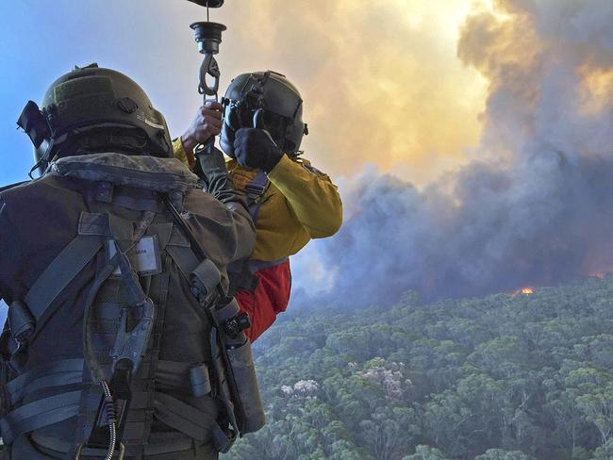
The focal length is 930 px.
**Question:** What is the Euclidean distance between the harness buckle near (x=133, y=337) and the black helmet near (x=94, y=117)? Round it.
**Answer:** 0.6 m

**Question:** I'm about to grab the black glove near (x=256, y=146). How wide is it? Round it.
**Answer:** 0.1 m

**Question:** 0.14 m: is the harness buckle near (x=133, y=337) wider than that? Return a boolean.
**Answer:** false

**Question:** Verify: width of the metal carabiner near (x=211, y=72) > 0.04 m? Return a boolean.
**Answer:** true

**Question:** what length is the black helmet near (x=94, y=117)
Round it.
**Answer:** 0.3 m

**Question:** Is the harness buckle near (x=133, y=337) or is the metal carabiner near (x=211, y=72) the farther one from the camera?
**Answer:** the metal carabiner

